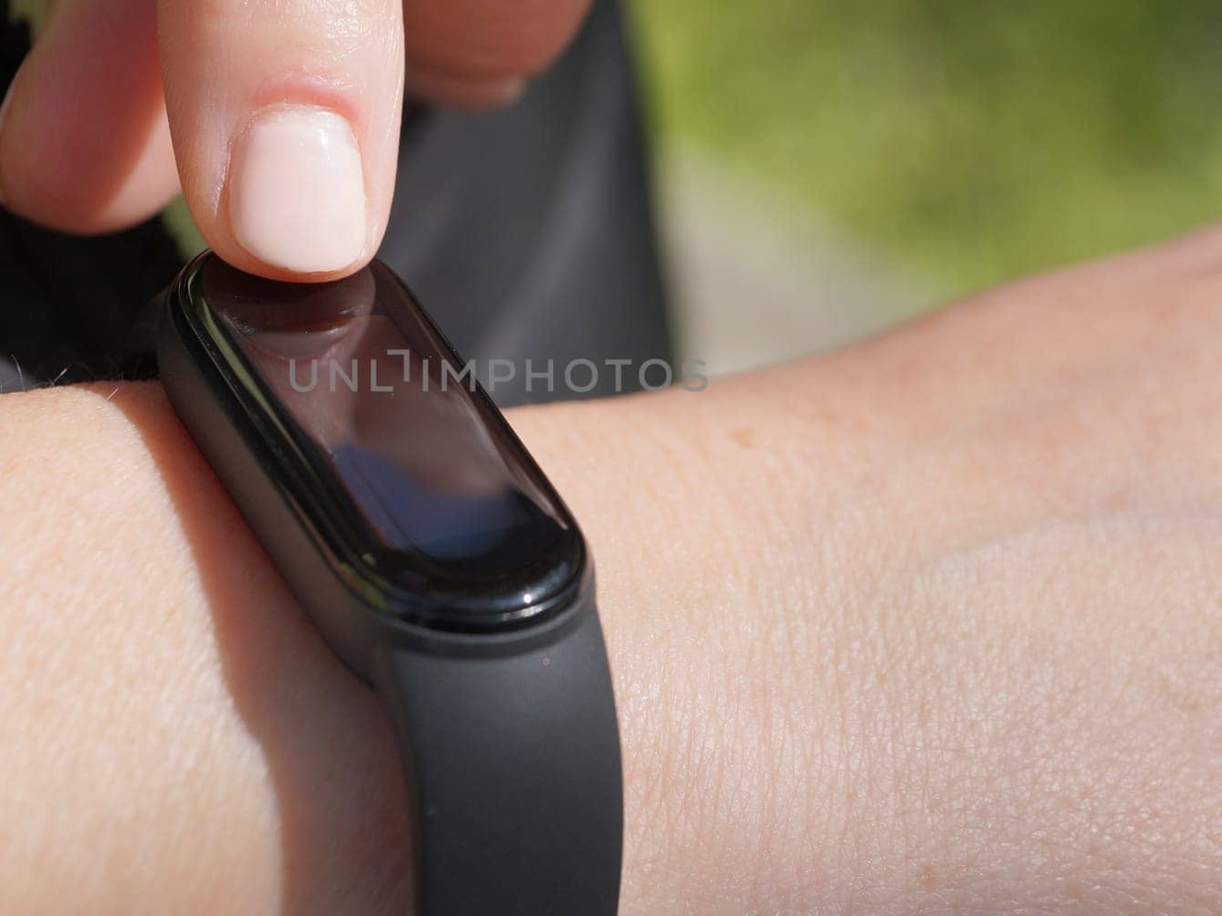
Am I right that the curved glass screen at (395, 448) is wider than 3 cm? No
